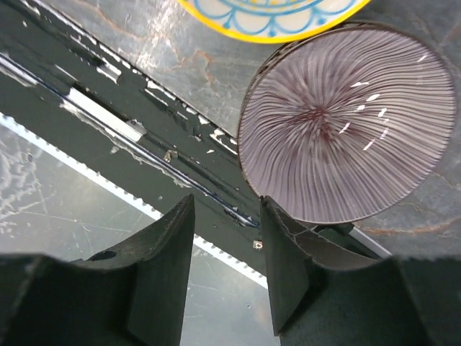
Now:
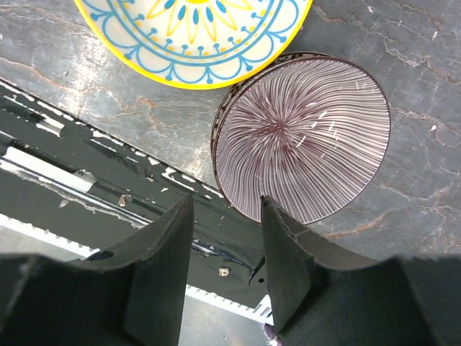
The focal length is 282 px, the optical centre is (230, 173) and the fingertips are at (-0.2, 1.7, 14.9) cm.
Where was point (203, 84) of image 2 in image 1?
[264, 37]
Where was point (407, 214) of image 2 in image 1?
out of view
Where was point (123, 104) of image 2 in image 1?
[180, 55]
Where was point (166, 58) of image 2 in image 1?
[227, 3]
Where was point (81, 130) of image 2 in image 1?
[136, 79]
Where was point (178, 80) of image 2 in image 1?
[237, 29]
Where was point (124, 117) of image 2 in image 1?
[179, 69]
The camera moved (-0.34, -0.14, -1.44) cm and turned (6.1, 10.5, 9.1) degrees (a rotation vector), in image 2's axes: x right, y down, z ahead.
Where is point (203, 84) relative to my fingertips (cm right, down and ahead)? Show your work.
Match in image 1: (264, 37)
Lens distortion: small, but the point shifts too little to triangulate reliably
Estimated depth ≈ 15.2 cm
Right of the camera = (x − centre x) × depth / focal length = (203 − 230) × 15.2 / 282 = -1.5 cm
Down from the camera = (y − centre y) × depth / focal length = (84 − 173) × 15.2 / 282 = -4.8 cm
Offset = (right, down, depth) − fingertips = (-1.5, -4.8, 15.2) − (-0.2, 1.7, 14.9) = (-1.3, -6.5, 0.3) cm
Would the fingertips close on that exact spot? no
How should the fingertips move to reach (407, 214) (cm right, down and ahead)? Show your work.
Match in image 1: out of view, so can't triangulate
Estimated depth ≈ 29.3 cm
Right of the camera ≈ 18.6 cm
Down from the camera ≈ 4.3 cm
Offset = (right, down, depth) − fingertips = (18.6, 4.3, 29.3) − (-0.2, 1.7, 14.9) = (18.8, 2.6, 14.4) cm
Would the fingertips close on that exact spot? no
